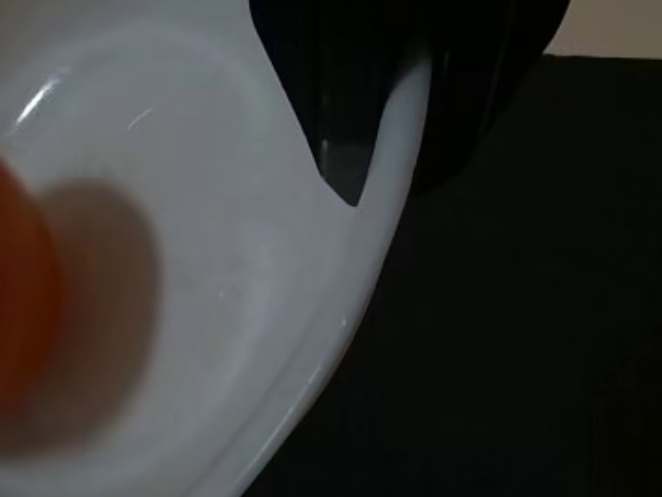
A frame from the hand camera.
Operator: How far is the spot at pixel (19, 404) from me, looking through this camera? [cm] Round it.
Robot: 14 cm.
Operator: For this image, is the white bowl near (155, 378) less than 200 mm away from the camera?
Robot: Yes.
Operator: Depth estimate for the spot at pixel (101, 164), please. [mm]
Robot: 154 mm.
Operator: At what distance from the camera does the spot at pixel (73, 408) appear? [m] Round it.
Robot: 0.13 m.
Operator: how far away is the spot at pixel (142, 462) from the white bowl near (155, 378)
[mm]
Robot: 15 mm.
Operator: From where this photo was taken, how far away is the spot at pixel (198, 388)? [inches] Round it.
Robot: 5 in.
